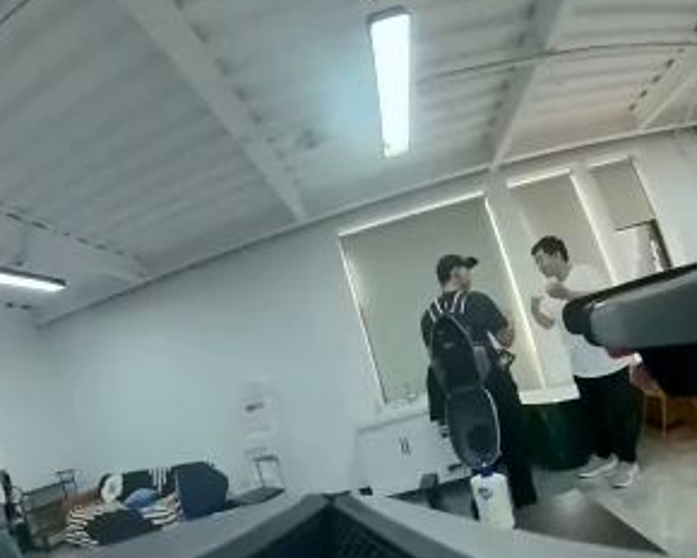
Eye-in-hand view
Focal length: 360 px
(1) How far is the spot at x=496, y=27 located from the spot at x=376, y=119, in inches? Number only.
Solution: 38.9
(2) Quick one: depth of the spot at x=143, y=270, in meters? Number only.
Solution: 3.438
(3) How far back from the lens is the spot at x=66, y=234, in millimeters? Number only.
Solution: 2532
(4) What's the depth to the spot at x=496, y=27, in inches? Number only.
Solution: 72.9
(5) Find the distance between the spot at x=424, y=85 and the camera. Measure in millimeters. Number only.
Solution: 2253
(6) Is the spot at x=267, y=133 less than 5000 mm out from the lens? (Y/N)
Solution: Y
